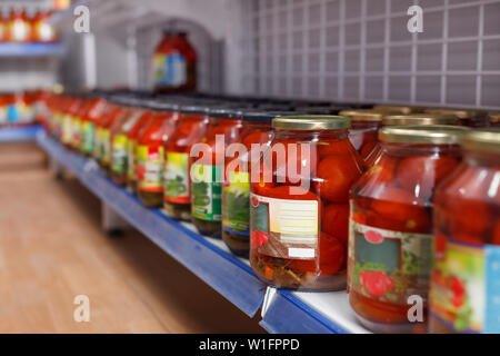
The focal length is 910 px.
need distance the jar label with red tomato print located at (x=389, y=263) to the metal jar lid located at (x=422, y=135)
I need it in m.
approx. 0.13 m
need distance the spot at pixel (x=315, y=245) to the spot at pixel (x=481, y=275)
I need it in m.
approx. 0.28 m
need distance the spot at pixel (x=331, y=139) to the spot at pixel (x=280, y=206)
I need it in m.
approx. 0.10 m
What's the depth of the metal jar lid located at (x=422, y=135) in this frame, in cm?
approx. 90 cm
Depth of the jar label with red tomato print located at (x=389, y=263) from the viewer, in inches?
approx. 36 in
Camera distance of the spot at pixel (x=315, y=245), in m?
approx. 1.05 m
